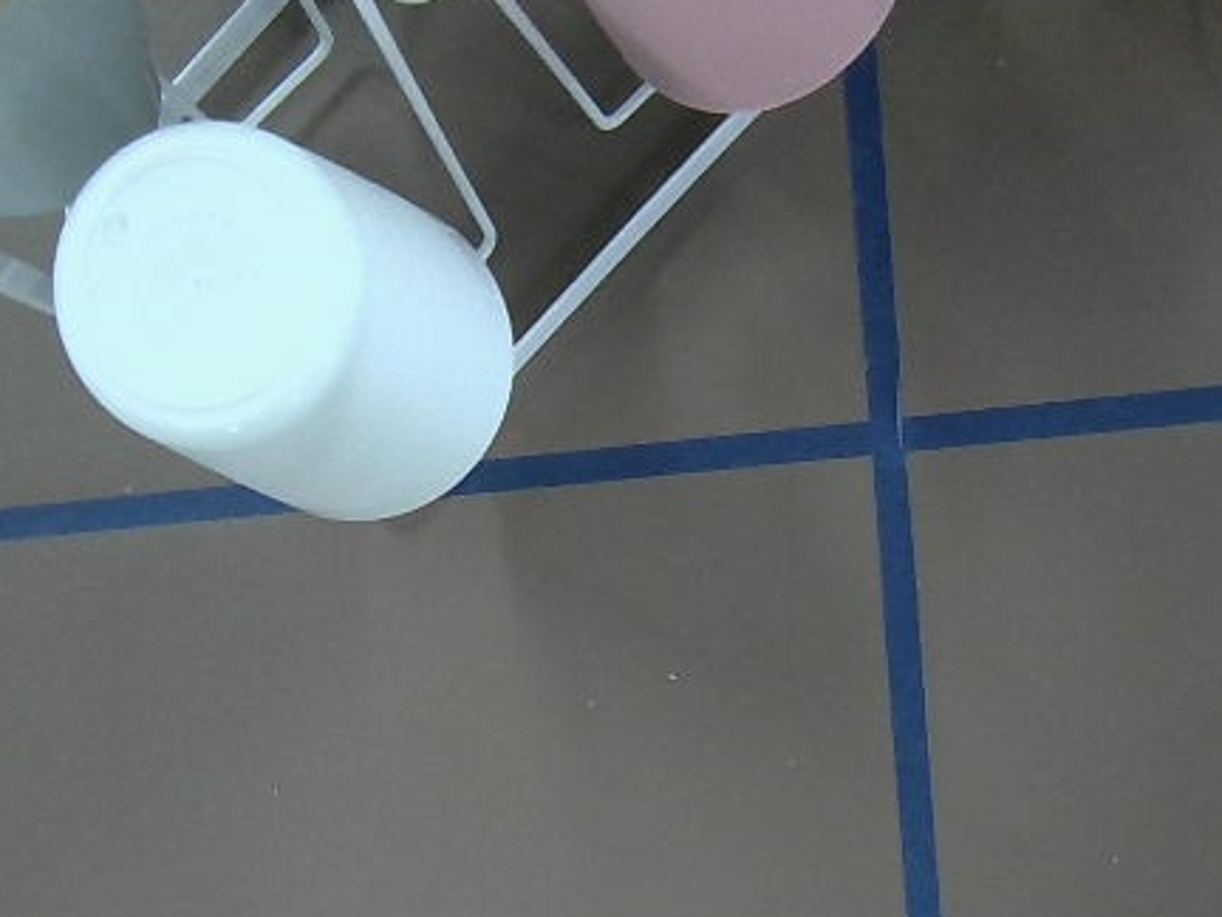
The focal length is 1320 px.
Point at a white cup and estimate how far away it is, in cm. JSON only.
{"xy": [267, 315], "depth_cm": 22.9}
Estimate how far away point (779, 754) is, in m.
0.384
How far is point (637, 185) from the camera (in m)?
0.381
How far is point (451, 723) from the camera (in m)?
0.395
